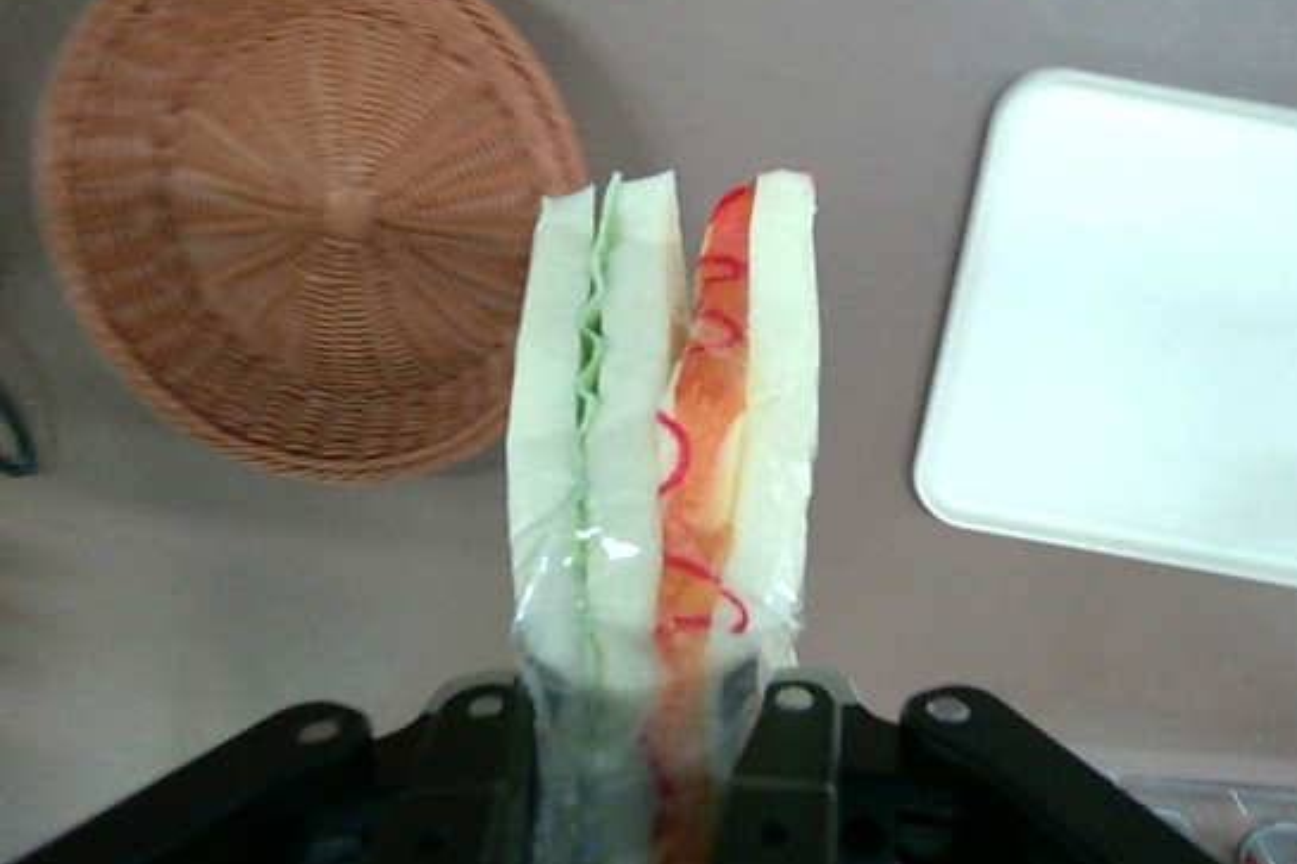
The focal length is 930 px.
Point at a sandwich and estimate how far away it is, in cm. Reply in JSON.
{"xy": [667, 451], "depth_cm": 13.3}
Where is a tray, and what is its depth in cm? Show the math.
Position in the image: (1238, 348)
Endpoints: (1211, 571), (1290, 111)
Apparent size = √((1290 - 1211)² + (571 - 111)²) = 467 px
True size ≈ 27.2 cm
Depth = focal length · true size / apparent size = 930 · 27.2 / 467 = 54.2 cm
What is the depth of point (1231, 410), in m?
0.530
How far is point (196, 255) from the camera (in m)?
0.528
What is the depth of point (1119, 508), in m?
0.550
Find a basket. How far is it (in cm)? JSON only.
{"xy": [286, 193], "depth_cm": 51.7}
